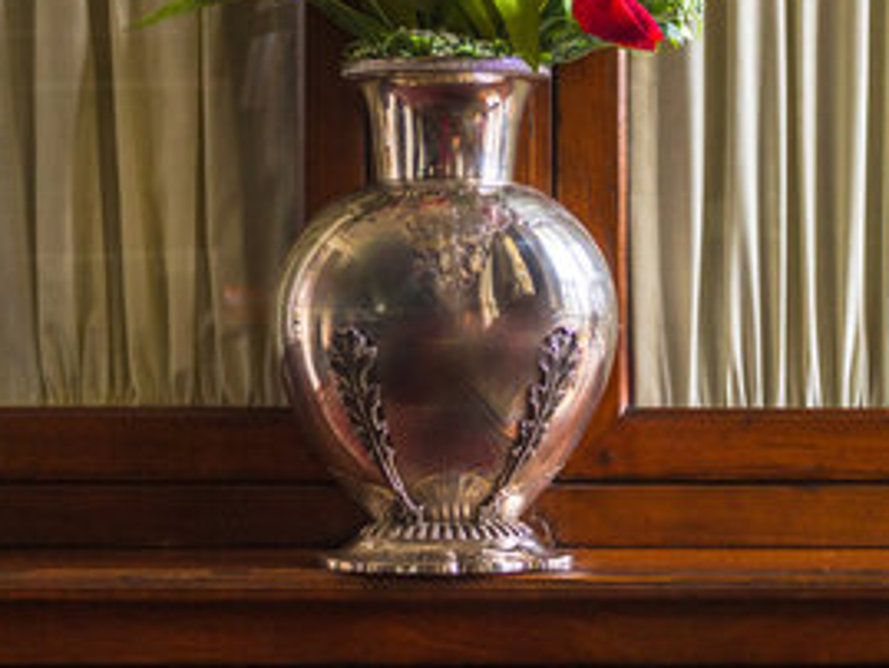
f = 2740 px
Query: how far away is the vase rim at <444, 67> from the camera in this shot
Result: The vase rim at <444, 67> is at a depth of 1.59 m.
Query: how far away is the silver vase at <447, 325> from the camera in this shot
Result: The silver vase at <447, 325> is at a depth of 1.56 m.
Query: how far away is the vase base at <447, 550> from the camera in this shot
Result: The vase base at <447, 550> is at a depth of 1.57 m.
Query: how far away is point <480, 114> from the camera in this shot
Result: Point <480, 114> is at a depth of 1.60 m.
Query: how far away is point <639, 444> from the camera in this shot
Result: Point <639, 444> is at a depth of 1.72 m.
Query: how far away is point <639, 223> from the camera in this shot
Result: Point <639, 223> is at a depth of 1.74 m.
